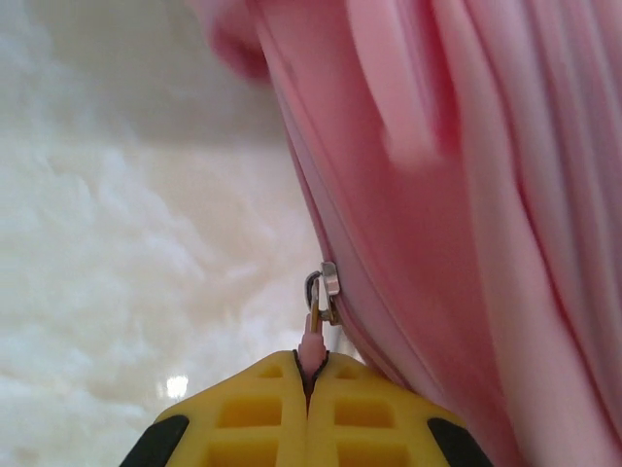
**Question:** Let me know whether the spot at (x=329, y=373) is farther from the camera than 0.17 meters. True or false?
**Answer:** false

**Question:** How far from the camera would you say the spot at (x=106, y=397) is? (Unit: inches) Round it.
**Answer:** 7 inches

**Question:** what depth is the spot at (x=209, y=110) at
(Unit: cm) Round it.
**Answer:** 15 centimeters

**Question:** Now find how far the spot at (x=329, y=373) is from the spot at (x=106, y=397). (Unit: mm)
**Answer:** 144 millimeters

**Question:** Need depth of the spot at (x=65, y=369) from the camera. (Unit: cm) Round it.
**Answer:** 17 centimeters

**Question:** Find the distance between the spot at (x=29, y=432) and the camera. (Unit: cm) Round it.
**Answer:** 18 centimeters

